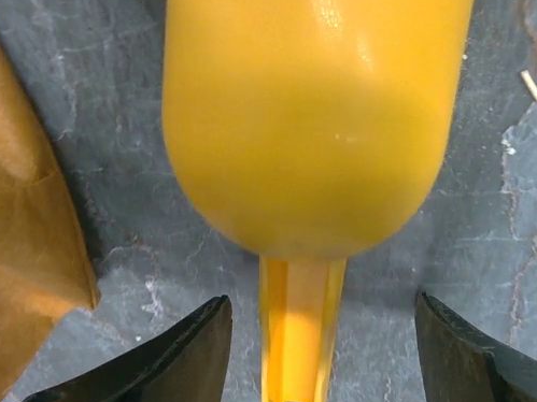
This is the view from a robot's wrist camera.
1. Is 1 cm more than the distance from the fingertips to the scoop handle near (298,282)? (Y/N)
N
